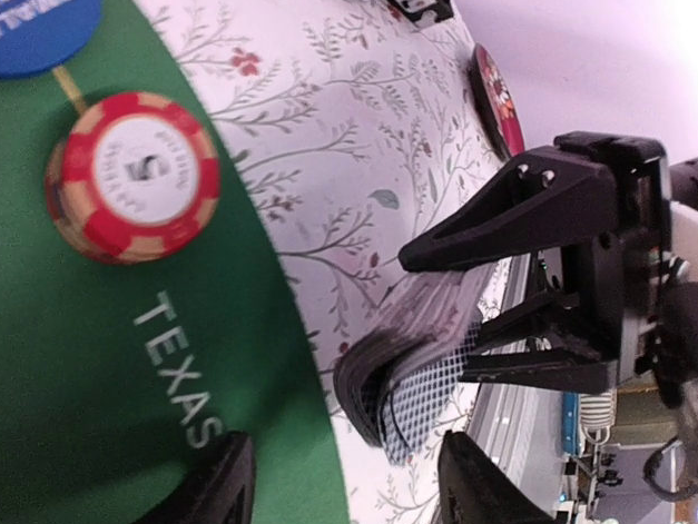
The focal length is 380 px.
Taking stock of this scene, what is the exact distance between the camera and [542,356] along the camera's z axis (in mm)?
138

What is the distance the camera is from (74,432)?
0.211 ft

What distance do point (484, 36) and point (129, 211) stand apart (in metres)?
0.580

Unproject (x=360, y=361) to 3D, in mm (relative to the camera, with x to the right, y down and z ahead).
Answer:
(3, 27, 102)

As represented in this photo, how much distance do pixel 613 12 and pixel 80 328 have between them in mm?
646

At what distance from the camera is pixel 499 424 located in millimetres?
281

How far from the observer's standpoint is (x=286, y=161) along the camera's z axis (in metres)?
0.135

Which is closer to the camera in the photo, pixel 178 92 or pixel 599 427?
pixel 178 92

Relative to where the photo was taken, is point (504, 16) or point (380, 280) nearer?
point (380, 280)

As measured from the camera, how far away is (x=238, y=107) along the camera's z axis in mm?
120

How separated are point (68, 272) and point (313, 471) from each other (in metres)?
0.100

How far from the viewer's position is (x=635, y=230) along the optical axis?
0.345 feet

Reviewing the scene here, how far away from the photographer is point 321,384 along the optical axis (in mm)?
129

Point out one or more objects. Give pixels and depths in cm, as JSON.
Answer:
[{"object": "deck", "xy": [421, 392], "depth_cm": 11.5}]

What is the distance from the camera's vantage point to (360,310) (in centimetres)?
15.6

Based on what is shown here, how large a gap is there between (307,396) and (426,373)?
4.1cm

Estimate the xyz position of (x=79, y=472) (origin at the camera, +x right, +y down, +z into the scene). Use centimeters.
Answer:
(-6.1, 4.8, 6.2)

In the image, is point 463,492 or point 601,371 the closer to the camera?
point 463,492
